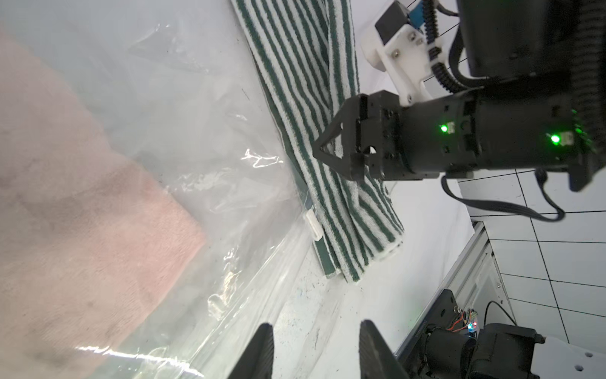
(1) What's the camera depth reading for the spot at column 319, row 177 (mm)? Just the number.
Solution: 319
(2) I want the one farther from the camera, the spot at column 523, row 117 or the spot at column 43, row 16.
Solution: spot at column 43, row 16
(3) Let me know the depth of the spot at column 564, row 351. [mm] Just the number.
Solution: 271
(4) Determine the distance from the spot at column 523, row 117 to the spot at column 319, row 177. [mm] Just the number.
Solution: 204
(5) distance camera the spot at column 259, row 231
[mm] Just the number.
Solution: 270
